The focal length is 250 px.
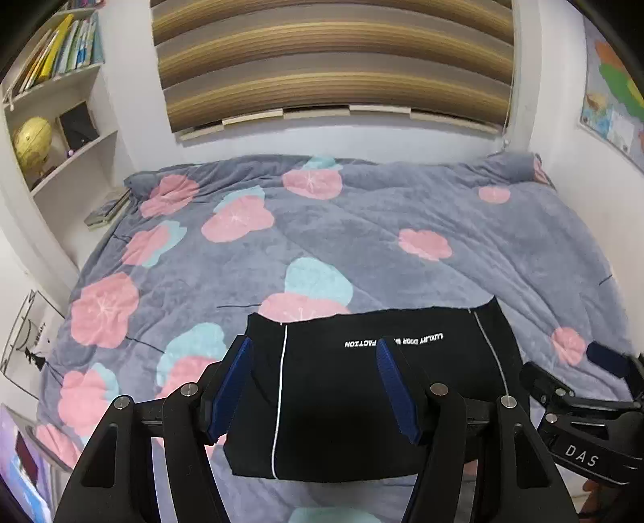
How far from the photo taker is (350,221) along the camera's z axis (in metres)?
0.706

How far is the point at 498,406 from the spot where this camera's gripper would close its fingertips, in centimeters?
9.5

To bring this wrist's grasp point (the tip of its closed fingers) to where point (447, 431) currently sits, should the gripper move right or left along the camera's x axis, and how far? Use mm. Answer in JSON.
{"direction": "right", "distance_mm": 38}

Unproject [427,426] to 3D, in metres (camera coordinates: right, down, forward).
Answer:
(0.034, 0.047, 0.061)

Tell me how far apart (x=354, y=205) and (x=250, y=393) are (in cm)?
61.9

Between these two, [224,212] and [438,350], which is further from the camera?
[224,212]

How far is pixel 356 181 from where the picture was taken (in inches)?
32.24

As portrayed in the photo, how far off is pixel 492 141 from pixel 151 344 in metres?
1.400

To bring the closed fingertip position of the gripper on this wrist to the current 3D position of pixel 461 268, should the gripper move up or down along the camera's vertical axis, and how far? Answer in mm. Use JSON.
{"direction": "up", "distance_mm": 50}

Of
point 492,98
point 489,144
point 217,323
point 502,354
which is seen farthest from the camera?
point 489,144

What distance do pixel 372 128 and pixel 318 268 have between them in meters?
0.612

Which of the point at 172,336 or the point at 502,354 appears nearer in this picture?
the point at 502,354

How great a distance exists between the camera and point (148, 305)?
53.6 centimetres

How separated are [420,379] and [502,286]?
0.616 metres

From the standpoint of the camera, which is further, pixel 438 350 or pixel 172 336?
pixel 172 336

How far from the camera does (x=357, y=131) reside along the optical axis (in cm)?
82.4

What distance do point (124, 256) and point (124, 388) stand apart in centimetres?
46.8

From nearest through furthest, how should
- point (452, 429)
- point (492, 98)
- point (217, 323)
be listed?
point (452, 429), point (217, 323), point (492, 98)

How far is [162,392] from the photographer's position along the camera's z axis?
0.393 metres

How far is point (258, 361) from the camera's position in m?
0.381

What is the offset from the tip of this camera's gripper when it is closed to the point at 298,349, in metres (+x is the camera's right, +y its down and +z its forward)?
(-0.032, 0.087, 0.266)

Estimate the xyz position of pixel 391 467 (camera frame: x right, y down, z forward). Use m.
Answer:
(0.103, 0.269, 0.258)

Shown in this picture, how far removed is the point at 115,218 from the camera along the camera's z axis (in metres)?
0.764

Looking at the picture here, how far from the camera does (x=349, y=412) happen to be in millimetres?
316

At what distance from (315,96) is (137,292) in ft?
2.705

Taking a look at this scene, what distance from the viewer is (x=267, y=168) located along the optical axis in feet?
2.876

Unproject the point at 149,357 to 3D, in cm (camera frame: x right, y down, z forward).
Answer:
(-37.6, 18.4, 44.3)
